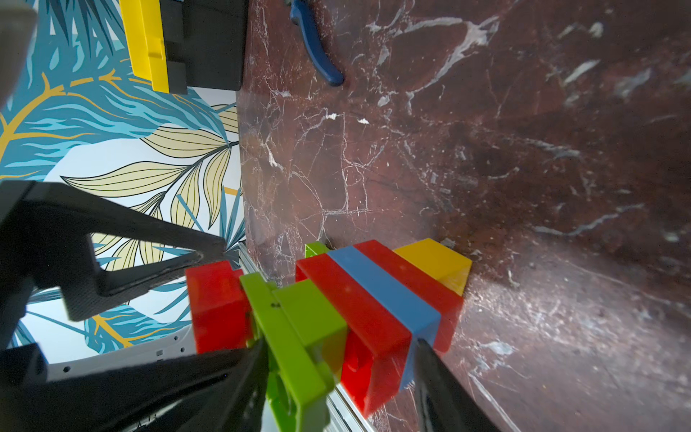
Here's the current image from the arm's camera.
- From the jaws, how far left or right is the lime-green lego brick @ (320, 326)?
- Left: 0.3 inches
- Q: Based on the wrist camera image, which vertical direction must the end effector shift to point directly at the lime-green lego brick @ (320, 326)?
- Up
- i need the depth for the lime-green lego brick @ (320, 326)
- 3.6 inches
